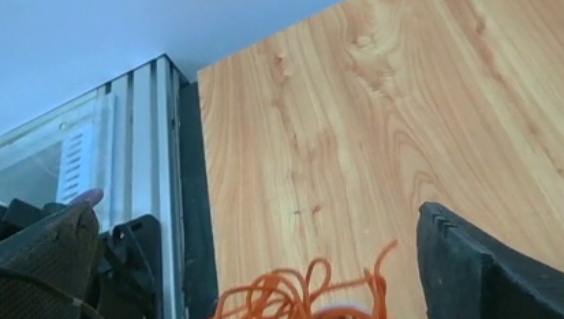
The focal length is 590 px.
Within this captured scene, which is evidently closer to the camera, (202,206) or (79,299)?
(79,299)

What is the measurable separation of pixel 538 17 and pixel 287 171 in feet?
0.76

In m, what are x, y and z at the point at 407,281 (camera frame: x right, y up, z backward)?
(0.081, -0.078, -0.380)

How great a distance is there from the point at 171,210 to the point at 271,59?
0.567 ft

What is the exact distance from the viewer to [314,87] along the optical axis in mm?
515

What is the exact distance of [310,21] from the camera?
57.0 cm

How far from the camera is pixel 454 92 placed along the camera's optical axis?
0.45m

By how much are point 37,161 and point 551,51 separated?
512mm

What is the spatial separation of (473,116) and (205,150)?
0.23 m

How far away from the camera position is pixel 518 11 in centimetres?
46.2

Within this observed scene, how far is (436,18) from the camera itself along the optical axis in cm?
49.7

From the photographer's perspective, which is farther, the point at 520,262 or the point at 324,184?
the point at 324,184

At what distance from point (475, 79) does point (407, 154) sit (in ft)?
0.26

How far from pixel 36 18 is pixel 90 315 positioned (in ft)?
1.12

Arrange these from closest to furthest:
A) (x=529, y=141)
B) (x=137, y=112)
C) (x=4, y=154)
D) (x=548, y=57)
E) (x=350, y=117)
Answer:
(x=529, y=141) → (x=548, y=57) → (x=350, y=117) → (x=137, y=112) → (x=4, y=154)

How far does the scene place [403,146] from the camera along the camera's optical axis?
43.8 centimetres

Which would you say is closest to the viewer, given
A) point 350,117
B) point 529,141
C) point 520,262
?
point 520,262

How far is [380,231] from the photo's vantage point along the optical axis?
408mm

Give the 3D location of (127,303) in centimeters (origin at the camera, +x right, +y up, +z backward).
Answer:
(-10.9, -10.2, -41.9)

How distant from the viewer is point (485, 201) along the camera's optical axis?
386 millimetres

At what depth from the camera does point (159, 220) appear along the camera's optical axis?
0.51m

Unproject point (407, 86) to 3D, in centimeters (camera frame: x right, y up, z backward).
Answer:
(10.1, 5.9, -46.9)

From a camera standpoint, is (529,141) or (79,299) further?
(529,141)
